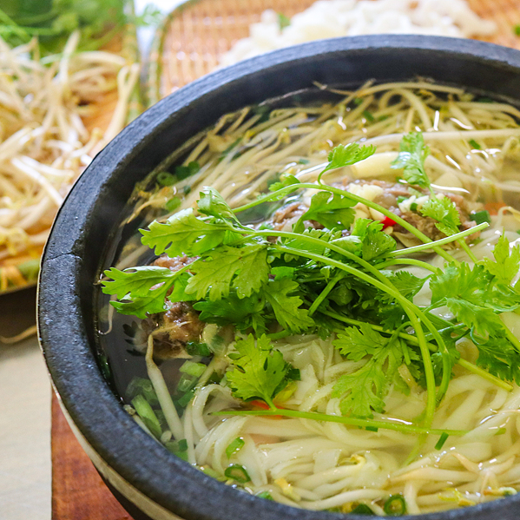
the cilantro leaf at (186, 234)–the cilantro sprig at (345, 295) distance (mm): 53
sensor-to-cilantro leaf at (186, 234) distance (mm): 253
